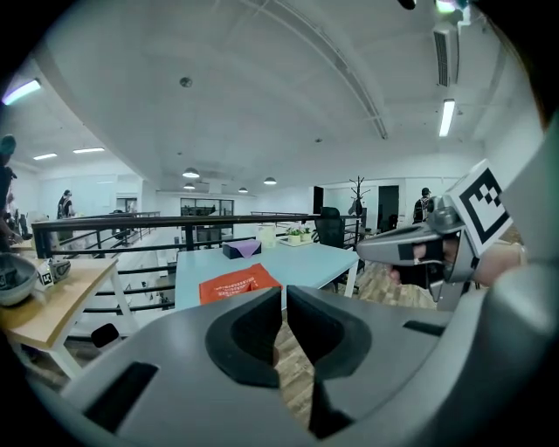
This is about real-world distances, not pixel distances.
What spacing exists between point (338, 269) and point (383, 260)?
0.648 metres

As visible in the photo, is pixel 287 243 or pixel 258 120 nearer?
pixel 287 243

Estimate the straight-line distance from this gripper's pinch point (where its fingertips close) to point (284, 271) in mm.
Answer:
608

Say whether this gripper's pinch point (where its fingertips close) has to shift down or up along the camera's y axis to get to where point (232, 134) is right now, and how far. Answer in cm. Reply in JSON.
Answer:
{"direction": "up", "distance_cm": 260.7}

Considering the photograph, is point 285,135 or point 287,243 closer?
point 287,243

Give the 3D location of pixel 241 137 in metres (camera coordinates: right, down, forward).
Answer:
(-1.206, -2.552, 3.504)

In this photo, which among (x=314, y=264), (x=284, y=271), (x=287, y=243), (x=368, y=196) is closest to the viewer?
(x=284, y=271)

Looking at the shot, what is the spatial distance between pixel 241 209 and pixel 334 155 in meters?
4.625

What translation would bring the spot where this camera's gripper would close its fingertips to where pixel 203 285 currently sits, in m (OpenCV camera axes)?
(-0.313, 0.201, 0.336)

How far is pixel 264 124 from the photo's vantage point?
3.033m

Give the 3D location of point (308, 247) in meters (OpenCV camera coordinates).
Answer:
(0.246, 0.234, 1.159)

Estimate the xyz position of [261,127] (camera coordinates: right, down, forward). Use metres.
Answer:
(-0.542, -2.597, 3.136)

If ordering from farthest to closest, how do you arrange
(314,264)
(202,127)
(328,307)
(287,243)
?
(202,127) > (287,243) > (314,264) > (328,307)

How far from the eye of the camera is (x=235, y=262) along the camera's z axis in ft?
2.471

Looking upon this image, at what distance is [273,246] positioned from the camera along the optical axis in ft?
3.724

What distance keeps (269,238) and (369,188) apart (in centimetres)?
511.0

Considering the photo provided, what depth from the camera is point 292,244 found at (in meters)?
1.193

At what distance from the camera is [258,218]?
4.400 feet

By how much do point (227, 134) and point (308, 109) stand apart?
234.8cm

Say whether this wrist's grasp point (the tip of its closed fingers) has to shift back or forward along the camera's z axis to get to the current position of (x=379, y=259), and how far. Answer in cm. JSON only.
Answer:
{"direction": "forward", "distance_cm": 2.5}

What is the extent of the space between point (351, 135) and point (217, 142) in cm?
415.4

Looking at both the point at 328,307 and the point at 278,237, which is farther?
the point at 278,237

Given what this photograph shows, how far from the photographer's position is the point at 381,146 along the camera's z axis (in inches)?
121.99

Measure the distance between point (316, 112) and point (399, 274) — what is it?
367.6 centimetres

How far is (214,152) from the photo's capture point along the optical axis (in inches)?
158.75

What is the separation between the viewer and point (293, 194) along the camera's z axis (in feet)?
18.128

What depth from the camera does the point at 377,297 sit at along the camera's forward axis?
4.545ft
